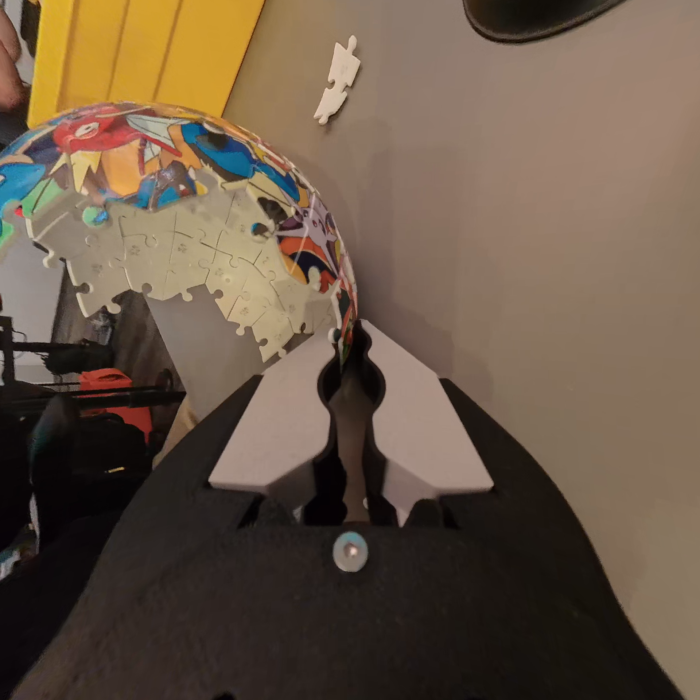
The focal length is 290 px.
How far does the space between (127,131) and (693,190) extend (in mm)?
160

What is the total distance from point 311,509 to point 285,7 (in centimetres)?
34.5

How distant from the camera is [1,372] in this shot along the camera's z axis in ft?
6.010

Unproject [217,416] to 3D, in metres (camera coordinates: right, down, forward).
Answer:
(-0.036, 0.018, 0.080)

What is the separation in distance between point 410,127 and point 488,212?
0.065 meters

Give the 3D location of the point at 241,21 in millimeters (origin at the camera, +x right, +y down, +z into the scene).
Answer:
(-84, -257, 229)

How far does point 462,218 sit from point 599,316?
2.56 inches

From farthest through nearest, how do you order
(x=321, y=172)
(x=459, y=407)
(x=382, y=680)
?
(x=321, y=172)
(x=459, y=407)
(x=382, y=680)

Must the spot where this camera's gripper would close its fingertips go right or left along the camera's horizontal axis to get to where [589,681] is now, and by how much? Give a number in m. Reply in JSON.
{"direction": "right", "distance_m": 0.030}

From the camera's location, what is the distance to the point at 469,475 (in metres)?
0.066

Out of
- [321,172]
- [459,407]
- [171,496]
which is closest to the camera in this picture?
[171,496]

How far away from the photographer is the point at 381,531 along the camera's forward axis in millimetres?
52

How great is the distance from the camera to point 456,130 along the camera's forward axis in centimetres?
13.2

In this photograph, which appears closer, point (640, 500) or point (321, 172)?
point (640, 500)

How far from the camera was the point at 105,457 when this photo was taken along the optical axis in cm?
116.4

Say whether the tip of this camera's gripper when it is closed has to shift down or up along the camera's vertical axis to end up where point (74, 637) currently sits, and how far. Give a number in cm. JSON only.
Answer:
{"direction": "down", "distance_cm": 5.7}

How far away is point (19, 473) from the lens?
1.113ft

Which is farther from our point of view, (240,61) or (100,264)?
(240,61)

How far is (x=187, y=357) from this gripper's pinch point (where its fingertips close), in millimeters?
209

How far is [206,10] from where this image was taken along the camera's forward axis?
0.702ft

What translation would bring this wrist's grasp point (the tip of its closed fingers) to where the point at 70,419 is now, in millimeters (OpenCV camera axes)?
(-302, 90, 165)

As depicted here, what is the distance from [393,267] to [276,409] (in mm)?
98

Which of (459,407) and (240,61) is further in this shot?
(240,61)

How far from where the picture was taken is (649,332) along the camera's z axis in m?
0.091

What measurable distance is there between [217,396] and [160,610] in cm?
22.3

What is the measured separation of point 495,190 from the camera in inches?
4.75

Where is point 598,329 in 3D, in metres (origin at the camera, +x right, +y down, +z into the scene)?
(0.083, -0.007, 0.099)
